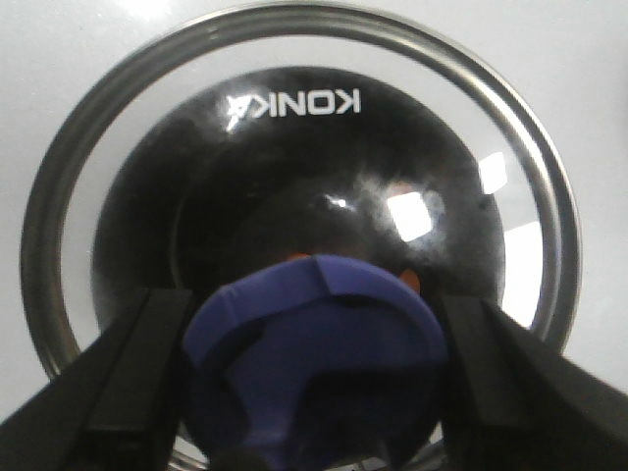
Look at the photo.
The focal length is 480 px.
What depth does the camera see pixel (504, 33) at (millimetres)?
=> ~296 millimetres.
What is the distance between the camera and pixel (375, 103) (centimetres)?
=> ~19.9 centimetres.
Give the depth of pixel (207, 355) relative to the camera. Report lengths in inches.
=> ~3.7 inches.
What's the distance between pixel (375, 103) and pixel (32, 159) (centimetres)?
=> ~21.1 centimetres.
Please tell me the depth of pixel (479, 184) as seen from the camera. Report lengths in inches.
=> ~7.8 inches.
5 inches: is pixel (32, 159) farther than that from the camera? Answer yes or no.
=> Yes.
